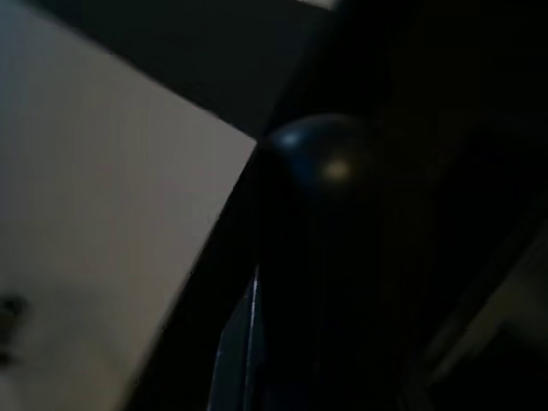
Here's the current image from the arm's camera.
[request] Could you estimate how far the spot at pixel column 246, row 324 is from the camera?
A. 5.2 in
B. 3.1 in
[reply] B
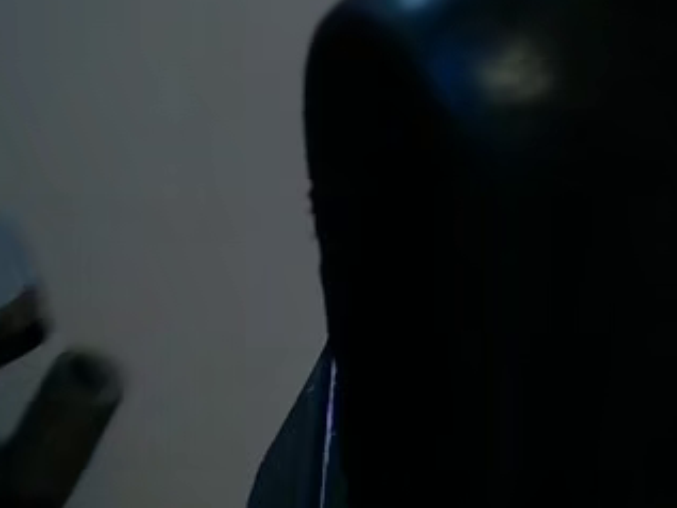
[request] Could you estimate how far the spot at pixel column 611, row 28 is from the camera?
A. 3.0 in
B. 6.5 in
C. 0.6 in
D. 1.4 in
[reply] A
